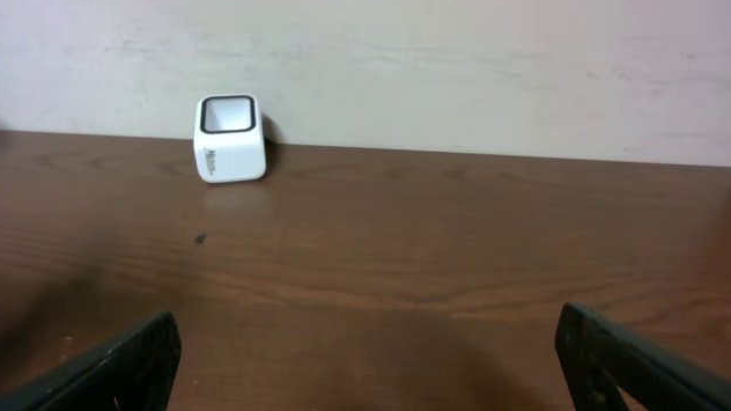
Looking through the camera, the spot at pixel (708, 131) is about 54.2 cm away.
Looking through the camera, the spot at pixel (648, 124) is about 54.4 cm away.
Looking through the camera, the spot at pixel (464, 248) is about 39.1 cm away.
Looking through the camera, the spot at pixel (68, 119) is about 61.3 cm away.
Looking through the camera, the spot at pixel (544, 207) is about 46.2 cm away.
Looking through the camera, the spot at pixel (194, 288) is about 33.1 cm away.
